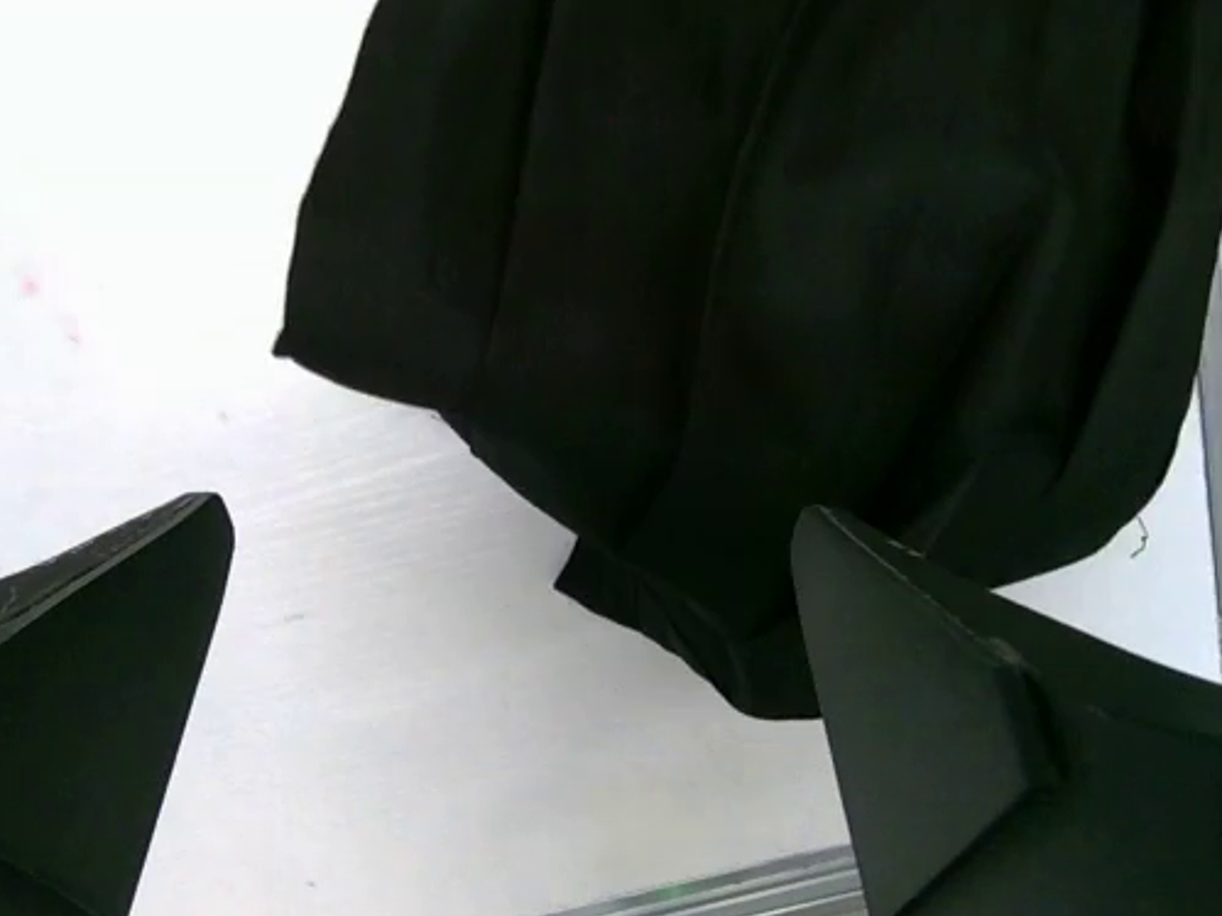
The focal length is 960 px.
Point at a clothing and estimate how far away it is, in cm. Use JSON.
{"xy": [775, 170], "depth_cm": 30.8}
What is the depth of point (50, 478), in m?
0.343
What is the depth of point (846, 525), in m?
0.132
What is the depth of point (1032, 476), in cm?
33.1
